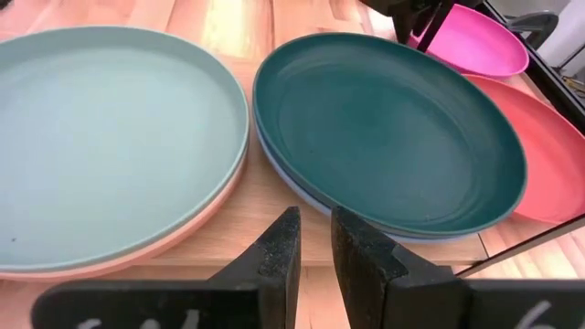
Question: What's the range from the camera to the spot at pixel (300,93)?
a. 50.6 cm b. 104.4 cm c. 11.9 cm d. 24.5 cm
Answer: d

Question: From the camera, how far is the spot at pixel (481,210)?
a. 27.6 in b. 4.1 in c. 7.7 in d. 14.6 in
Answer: c

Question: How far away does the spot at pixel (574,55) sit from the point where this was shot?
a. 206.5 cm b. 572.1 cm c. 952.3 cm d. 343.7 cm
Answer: a

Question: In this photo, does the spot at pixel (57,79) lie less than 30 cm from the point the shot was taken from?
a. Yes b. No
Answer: a

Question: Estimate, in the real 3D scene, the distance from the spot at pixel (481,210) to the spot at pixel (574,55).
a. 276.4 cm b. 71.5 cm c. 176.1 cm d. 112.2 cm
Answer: a

